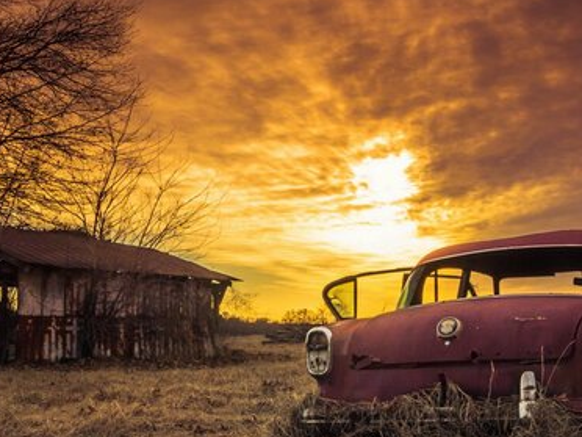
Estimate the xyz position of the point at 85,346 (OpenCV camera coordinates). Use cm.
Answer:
(-495, 309, 1880)

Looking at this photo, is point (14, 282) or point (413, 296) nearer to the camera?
point (413, 296)

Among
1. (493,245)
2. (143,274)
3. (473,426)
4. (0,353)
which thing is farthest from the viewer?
(143,274)

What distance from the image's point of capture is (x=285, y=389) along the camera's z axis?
1097 centimetres

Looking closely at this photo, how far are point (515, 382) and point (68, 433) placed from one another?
11.6ft

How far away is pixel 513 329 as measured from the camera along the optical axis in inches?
201

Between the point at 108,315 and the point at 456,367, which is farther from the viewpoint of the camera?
the point at 108,315

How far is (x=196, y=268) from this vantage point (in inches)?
1016

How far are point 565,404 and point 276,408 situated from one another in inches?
156

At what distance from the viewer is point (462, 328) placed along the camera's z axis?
523cm

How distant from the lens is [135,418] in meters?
7.24

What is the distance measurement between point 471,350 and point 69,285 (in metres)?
15.7

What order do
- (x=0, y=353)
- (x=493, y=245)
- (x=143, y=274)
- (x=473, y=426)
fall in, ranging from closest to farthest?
(x=473, y=426)
(x=493, y=245)
(x=0, y=353)
(x=143, y=274)

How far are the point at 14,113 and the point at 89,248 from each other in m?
4.85

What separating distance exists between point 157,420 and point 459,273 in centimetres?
304

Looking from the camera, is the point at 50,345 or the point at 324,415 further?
the point at 50,345

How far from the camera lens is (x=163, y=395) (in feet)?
32.5

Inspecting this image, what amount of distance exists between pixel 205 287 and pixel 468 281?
17325mm

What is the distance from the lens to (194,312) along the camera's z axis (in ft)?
68.9

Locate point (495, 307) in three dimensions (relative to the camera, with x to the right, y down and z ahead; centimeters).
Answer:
(135, 59, 531)

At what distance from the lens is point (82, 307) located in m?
19.1

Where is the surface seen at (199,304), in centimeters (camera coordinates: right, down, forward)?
(-246, 231, 2117)

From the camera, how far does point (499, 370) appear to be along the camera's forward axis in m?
5.07
